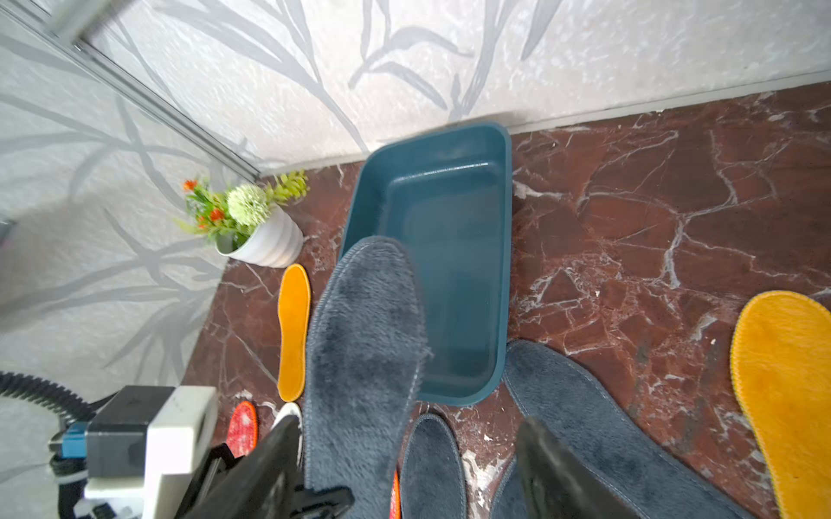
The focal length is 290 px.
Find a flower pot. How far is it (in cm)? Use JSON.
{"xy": [272, 247], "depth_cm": 53.9}
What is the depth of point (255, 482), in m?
0.068
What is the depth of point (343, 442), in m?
0.192
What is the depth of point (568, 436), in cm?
30.4
